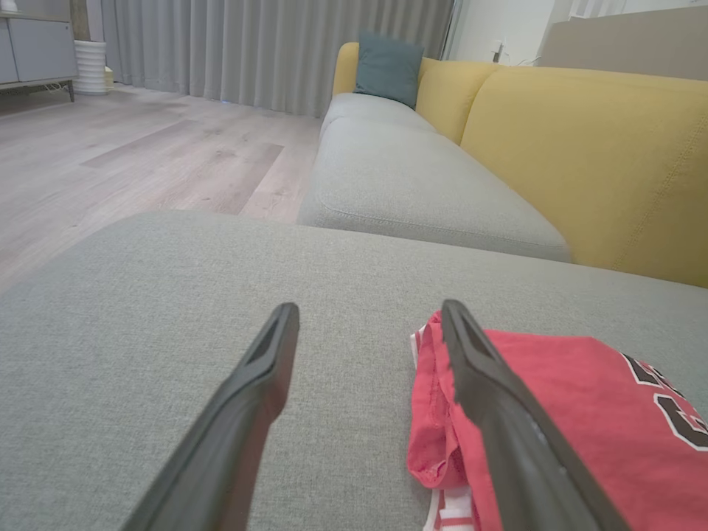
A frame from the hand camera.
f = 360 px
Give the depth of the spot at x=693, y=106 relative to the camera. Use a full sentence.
Along the camera's viewing axis, the spot at x=693, y=106 is 580 millimetres out.
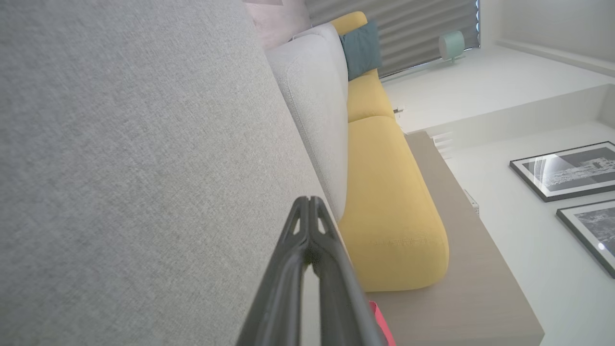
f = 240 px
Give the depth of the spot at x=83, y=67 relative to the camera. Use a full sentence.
Along the camera's viewing axis, the spot at x=83, y=67 is 121 millimetres out.
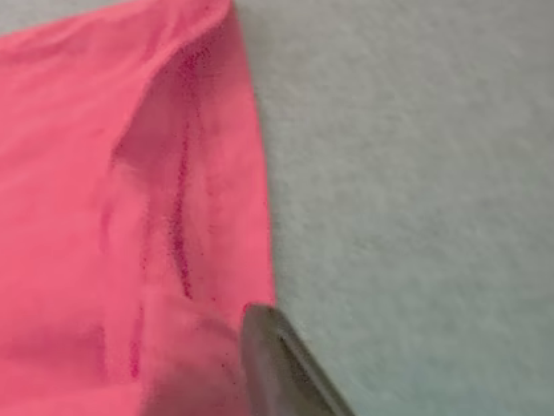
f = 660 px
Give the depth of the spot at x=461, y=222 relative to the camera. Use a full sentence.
Along the camera's viewing axis, the spot at x=461, y=222 is 183 millimetres out.
